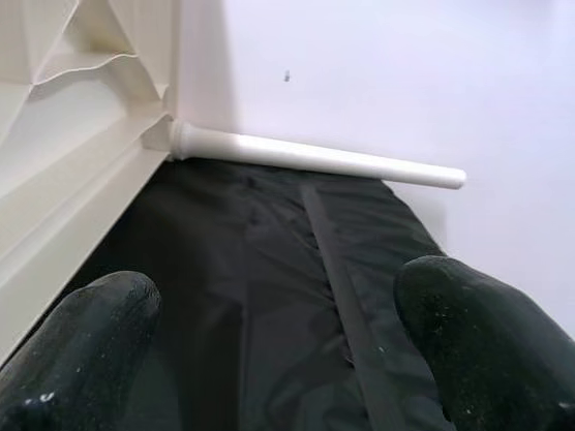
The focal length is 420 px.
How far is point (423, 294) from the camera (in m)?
0.09
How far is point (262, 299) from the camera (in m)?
0.29
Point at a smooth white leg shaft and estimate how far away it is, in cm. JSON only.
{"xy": [192, 142], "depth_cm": 53.5}
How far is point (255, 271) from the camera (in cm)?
32.8
